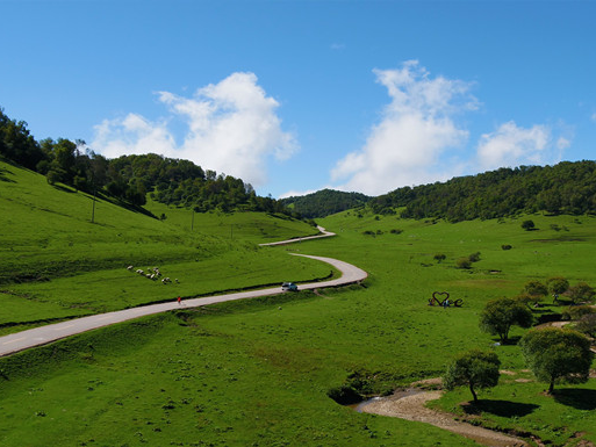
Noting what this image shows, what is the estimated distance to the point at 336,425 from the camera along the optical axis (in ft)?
114

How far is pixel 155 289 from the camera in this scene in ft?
245

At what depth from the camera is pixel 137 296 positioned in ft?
229

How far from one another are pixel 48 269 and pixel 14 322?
2535 cm

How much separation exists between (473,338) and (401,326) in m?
10.4

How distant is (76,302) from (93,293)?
544 cm

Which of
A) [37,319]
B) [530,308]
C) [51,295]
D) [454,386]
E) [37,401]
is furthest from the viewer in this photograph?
[530,308]

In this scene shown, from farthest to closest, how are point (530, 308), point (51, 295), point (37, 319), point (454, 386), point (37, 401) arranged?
point (530, 308) > point (51, 295) > point (37, 319) > point (454, 386) > point (37, 401)

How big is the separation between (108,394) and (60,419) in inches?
214

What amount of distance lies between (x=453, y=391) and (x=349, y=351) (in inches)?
561

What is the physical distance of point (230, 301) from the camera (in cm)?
7248

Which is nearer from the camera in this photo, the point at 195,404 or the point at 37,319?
the point at 195,404

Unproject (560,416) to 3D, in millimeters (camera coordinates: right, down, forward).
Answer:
(22747, 16769, 36700)

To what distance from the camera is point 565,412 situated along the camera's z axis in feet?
122

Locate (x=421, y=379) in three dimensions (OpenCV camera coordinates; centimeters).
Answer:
(1403, 1784, 4768)

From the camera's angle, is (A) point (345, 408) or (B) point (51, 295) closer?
(A) point (345, 408)

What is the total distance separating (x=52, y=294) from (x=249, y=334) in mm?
33715

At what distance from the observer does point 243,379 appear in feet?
140

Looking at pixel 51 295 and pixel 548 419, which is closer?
pixel 548 419

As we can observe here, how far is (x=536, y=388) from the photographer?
43502 mm

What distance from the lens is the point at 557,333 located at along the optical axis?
42474 millimetres

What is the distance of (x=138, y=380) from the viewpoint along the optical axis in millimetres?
40555

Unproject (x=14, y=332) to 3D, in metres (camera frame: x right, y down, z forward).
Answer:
(-33.67, 12.99, 47.36)
